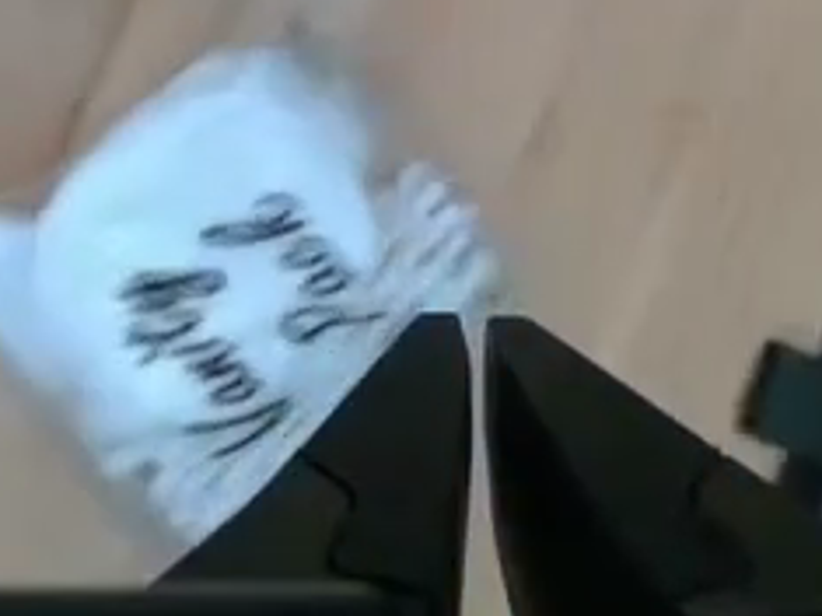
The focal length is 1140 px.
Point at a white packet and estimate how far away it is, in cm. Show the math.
Location: (232, 257)
Endpoints: (51, 405), (378, 142)
Span in pixels = √((378 - 51)² + (405 - 142)²) = 420 px
True span ≈ 8.2 cm
Distance = focal length × true span / span in pixels = 1140 × 8.2 / 420 = 22.3 cm
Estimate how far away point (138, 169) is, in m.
0.216
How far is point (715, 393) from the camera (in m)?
0.293
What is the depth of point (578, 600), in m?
0.076
